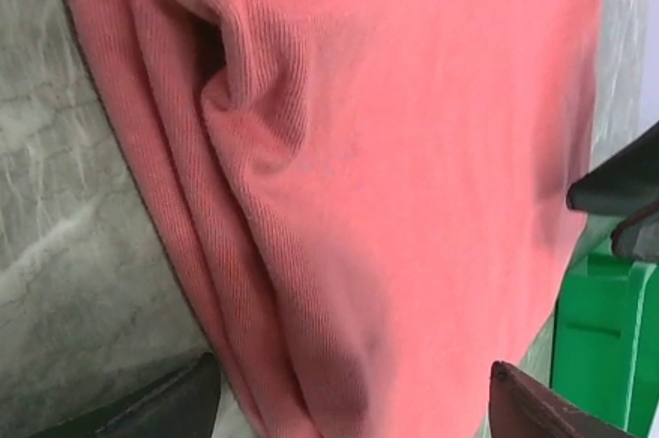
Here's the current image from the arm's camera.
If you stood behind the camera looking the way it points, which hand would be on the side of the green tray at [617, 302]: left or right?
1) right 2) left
1
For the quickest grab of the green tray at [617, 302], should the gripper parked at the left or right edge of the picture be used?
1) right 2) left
1
